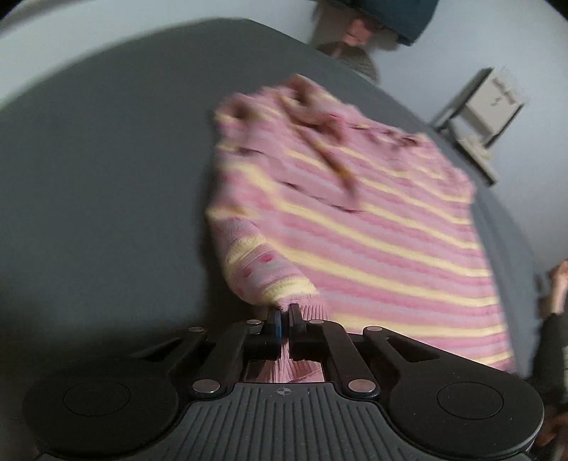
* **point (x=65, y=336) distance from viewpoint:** 13.6 cm
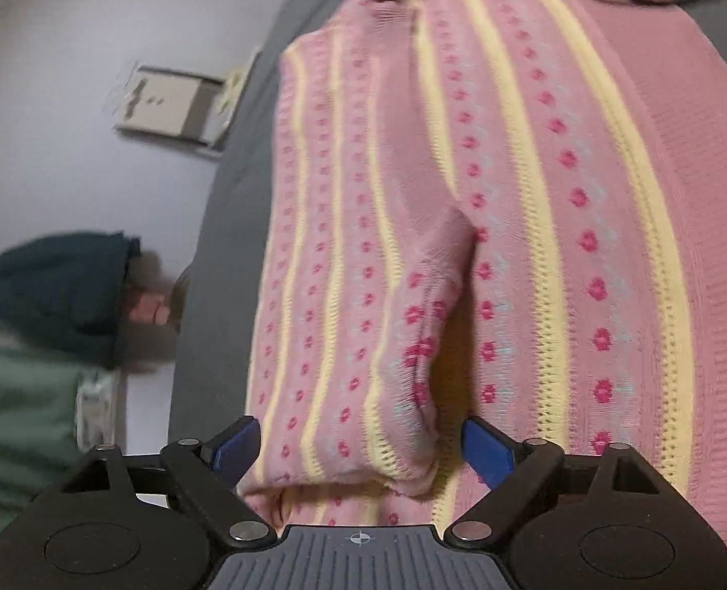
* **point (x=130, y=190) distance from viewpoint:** 157.4 cm
